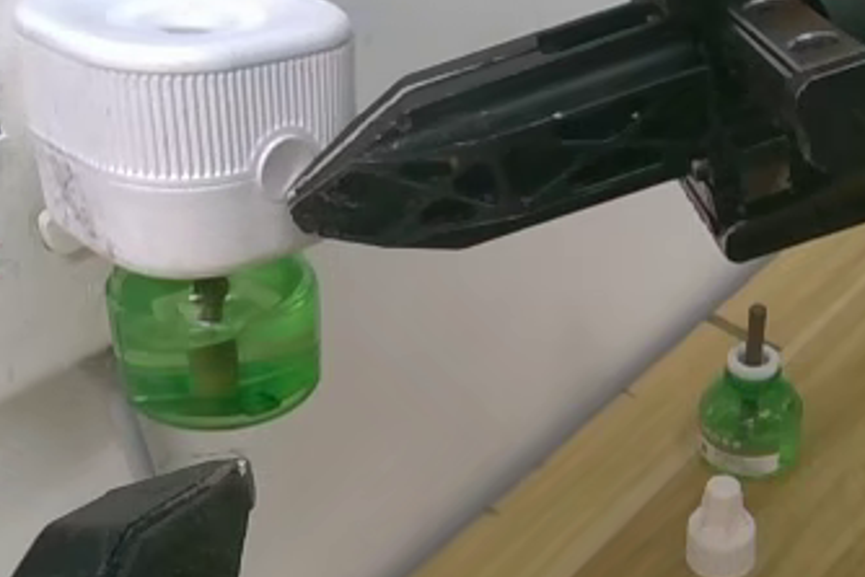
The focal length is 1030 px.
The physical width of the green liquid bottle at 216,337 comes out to 0.038 metres.
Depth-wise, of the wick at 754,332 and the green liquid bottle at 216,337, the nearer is the green liquid bottle.
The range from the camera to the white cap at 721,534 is 0.404 metres.
